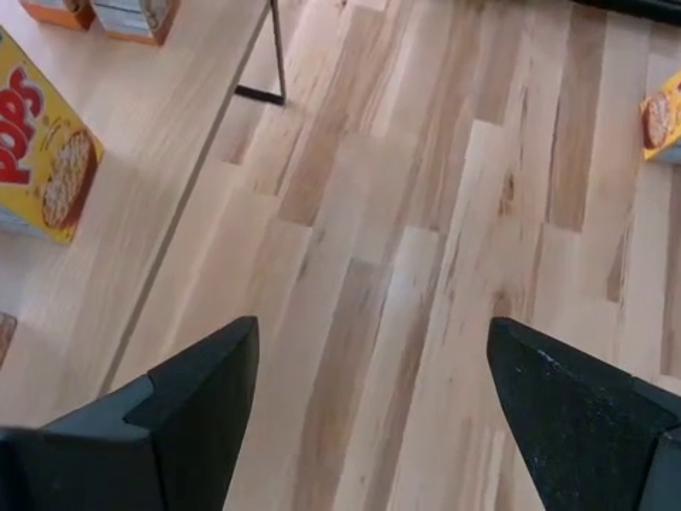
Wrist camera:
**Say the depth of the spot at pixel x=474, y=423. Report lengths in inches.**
It's about 16.1 inches away.

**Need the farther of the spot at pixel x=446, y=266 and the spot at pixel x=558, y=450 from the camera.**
I'd go with the spot at pixel x=446, y=266.

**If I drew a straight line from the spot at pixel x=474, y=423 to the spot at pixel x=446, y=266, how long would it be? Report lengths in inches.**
About 5.8 inches apart.

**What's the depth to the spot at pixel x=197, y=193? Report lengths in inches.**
It's roughly 18.3 inches from the lens.

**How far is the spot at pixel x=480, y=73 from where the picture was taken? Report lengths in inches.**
Depth: 20.8 inches.

